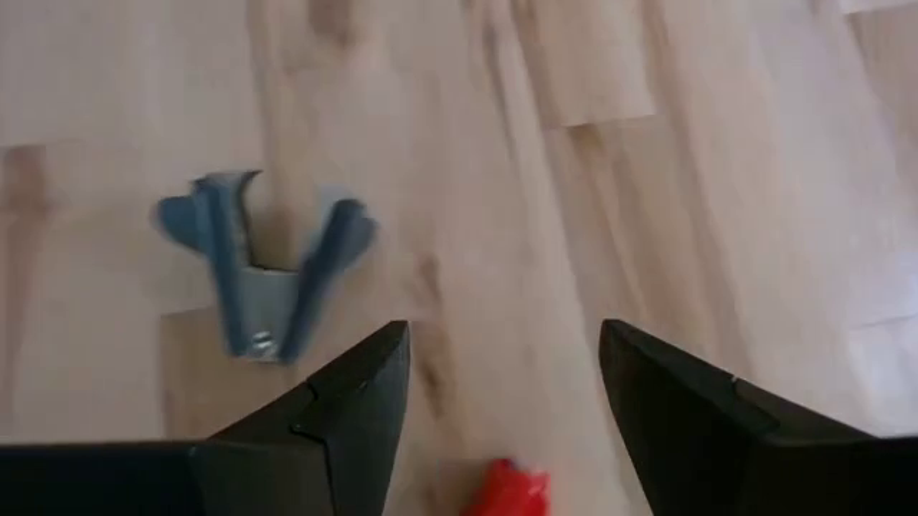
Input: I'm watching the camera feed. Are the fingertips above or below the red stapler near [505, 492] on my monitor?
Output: Above
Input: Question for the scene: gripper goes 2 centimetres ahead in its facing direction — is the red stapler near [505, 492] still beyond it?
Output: No
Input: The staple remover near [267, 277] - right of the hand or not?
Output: No
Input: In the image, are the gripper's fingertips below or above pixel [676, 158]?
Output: Below
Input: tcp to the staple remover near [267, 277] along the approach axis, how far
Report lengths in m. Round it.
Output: Approx. 0.03 metres
